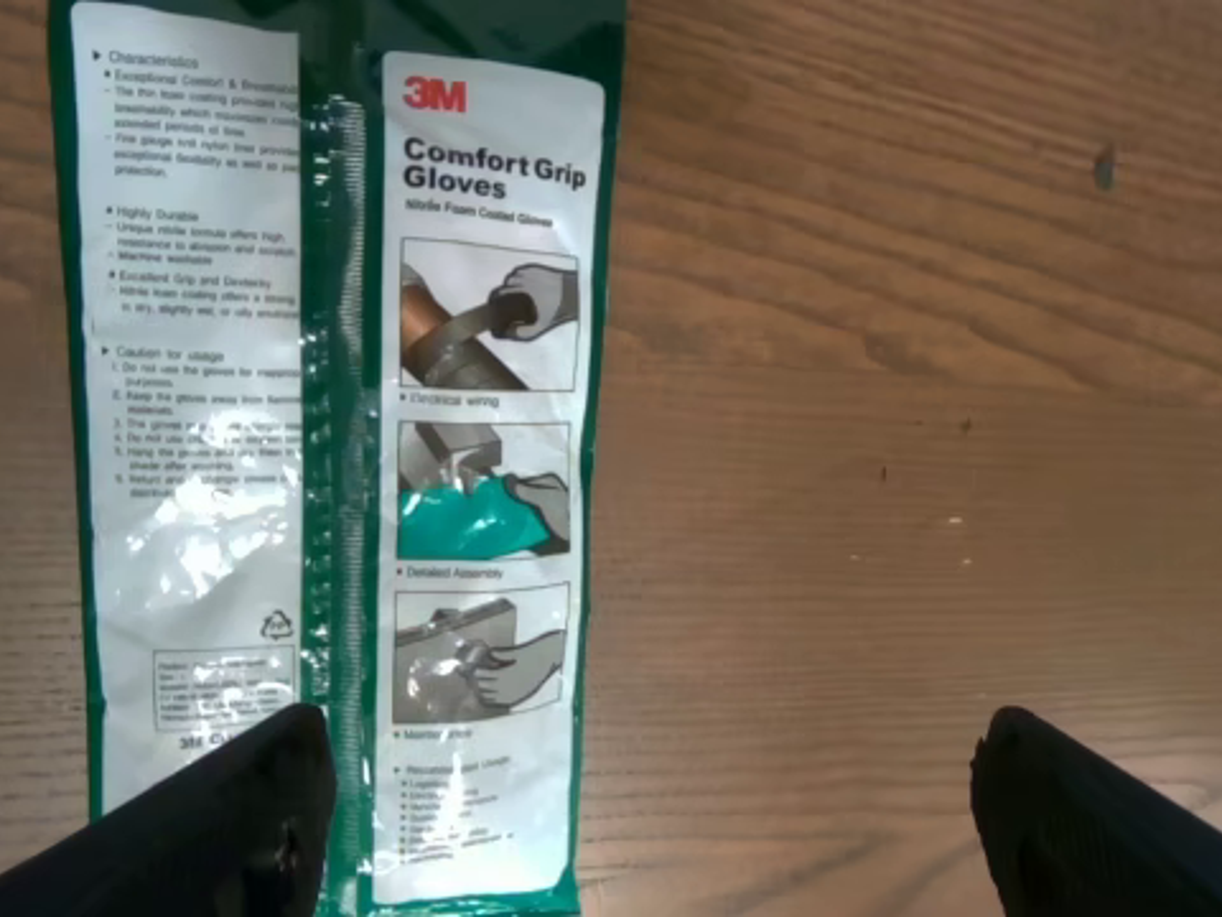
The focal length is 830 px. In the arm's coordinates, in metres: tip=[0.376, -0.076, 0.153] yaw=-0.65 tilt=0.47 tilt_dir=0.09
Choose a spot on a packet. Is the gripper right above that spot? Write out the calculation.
Packet: at (339, 156)
Spot straight below the gripper: (461, 510)
Gap right in the image ≈ -0.028 m
Gap up in the image ≈ 0.092 m
Image right, in the arm's axes = (cos(yaw), sin(yaw)) = (cos(-0.65), sin(-0.65)) = (0.796, -0.605)
Image up, in the arm's axes = (-sin(yaw), cos(yaw)) = (0.605, 0.796)
Move = gap right × image right + gap up × image up = -0.028 × (0.796, -0.605) + 0.092 × (0.605, 0.796) = (0.033, 0.090) m
Goal = tip + move = (0.376, -0.076) + (0.033, 0.090) = (0.409, 0.014) m
Distance to move = √(0.033² + 0.090²) = 0.096 m
Lined up (within 0.02 m)? 0.096 ≥ 0.02, so no
